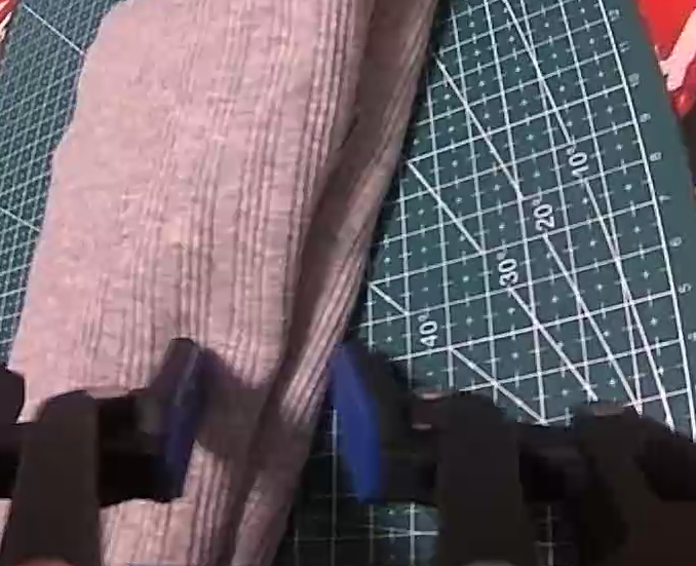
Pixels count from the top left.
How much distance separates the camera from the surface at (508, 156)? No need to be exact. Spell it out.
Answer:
one hundred seventy-eight millimetres
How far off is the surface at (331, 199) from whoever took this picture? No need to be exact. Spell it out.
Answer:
one hundred eighty millimetres
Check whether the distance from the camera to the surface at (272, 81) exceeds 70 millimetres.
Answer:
yes
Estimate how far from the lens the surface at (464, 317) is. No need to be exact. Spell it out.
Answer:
one hundred seventy-one millimetres
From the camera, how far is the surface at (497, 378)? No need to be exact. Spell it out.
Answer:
one hundred sixty-one millimetres
